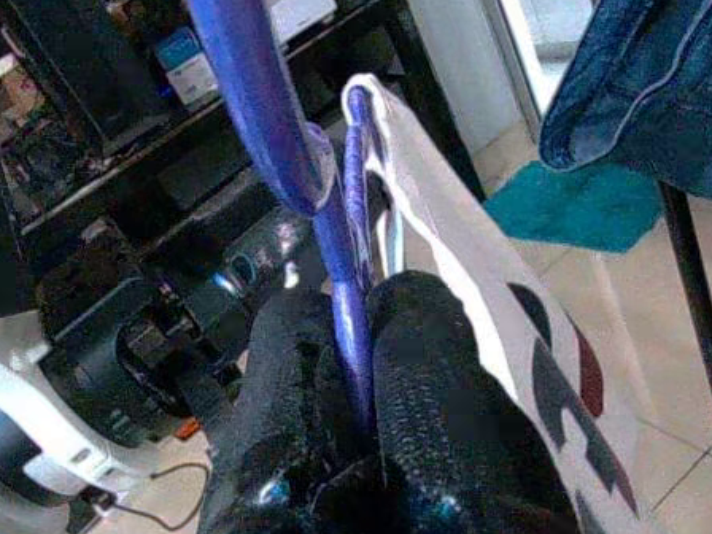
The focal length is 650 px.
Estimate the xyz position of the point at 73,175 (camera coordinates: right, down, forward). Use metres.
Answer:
(-0.476, -0.154, 1.061)

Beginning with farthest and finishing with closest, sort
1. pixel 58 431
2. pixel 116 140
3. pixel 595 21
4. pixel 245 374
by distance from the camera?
pixel 116 140 → pixel 595 21 → pixel 58 431 → pixel 245 374

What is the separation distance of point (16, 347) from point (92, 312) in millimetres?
21

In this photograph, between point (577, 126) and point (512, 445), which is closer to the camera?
point (512, 445)

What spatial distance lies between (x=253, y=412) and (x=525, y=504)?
0.092 feet

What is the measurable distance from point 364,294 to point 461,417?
2.6 cm

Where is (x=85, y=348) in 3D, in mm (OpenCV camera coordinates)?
(-74, 22, 172)

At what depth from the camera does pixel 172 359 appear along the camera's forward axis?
18.2 cm

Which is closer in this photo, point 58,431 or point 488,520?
point 488,520

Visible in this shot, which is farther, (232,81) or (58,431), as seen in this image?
(58,431)

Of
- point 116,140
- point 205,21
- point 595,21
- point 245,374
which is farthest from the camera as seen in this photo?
point 116,140

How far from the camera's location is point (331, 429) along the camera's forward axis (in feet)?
0.219

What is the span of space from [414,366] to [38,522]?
171 mm

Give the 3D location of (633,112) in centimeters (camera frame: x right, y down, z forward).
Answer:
(15.4, -8.6, 36.5)

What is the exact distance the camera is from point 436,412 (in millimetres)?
65

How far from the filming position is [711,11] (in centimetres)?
32.9

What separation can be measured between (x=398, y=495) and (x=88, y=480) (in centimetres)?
15.2

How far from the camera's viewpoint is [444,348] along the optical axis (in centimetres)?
7.4

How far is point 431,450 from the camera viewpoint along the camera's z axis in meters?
0.062

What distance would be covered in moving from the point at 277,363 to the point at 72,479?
14.3 cm

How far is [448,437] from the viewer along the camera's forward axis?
6.3 centimetres

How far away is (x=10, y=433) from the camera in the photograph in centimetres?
17.6

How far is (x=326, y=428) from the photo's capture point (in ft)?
0.218
